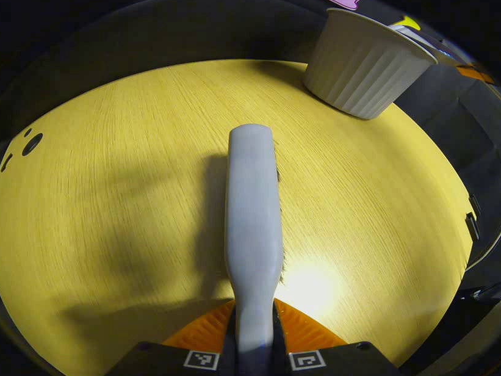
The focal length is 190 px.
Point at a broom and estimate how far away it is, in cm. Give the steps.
Location: (252, 206)
Endpoints: (229, 278), (279, 278)
Apparent size = 279 - 229 = 50 px
Actual size ≈ 3.0 cm
Distance from the camera = focal length × actual size / apparent size = 190 × 3.0 / 50 = 11.4 cm
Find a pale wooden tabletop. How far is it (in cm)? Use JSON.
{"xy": [121, 194], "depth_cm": 15.8}
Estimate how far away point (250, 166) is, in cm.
12.8
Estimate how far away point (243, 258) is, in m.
0.11
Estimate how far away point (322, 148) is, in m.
0.24
